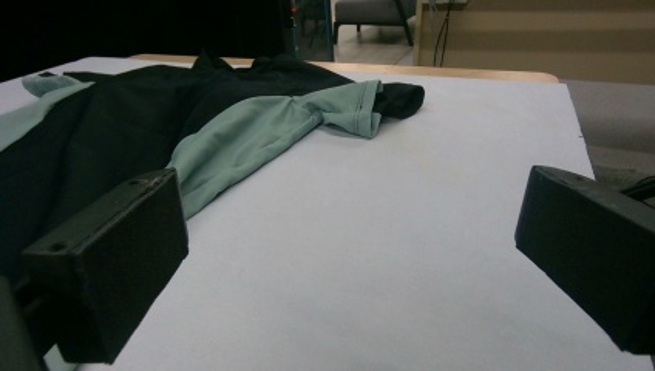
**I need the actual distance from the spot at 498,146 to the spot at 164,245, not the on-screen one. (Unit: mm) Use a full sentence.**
The distance from the spot at 498,146 to the spot at 164,245 is 257 millimeters.

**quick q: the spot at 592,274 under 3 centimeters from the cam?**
No

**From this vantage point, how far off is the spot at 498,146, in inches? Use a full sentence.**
Looking through the camera, the spot at 498,146 is about 10.4 inches away.

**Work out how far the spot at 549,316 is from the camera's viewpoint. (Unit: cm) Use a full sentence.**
Seen from the camera, the spot at 549,316 lies at a depth of 14.4 centimeters.

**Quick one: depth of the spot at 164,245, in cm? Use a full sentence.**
The spot at 164,245 is at a depth of 7.8 centimeters.

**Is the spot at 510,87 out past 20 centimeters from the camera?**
Yes

